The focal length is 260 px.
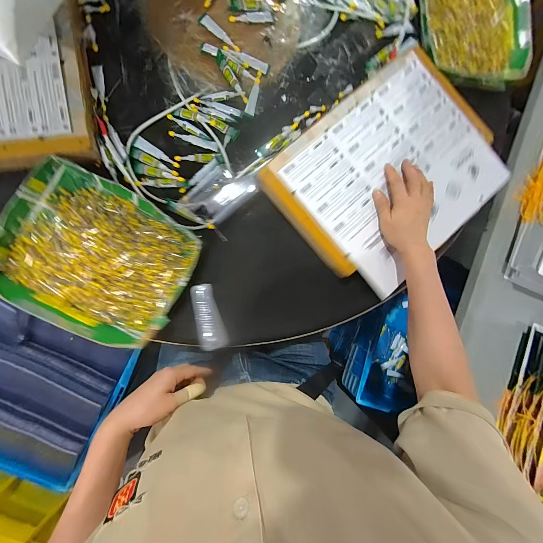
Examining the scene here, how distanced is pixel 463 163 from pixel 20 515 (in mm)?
1006

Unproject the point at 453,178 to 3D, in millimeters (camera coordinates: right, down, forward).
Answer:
(321, -163, 460)

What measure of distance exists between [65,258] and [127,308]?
112mm

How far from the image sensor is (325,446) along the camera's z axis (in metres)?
0.241

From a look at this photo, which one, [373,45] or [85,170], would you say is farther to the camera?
[373,45]

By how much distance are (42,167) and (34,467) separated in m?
0.531

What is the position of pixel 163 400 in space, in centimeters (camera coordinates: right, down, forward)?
(-14.2, 16.9, 34.1)

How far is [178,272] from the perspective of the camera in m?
0.412

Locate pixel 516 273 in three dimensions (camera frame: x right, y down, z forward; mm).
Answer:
(457, 4, 486)

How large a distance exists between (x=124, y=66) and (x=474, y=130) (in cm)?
61.7

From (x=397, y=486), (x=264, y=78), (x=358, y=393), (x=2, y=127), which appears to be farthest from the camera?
(x=358, y=393)

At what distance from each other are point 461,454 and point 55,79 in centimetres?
66.6

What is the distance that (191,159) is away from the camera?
1.407ft

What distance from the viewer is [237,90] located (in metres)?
0.444

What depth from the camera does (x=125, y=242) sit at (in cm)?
39.1

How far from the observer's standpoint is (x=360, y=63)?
489mm

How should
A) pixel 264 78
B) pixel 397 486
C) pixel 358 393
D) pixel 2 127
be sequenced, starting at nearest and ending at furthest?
pixel 397 486
pixel 2 127
pixel 264 78
pixel 358 393

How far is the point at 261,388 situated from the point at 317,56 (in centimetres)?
58.4

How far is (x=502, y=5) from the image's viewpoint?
508mm

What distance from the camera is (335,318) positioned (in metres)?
0.479

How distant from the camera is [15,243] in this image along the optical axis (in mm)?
379

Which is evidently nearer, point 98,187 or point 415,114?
point 98,187

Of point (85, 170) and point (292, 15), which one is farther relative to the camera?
point (292, 15)
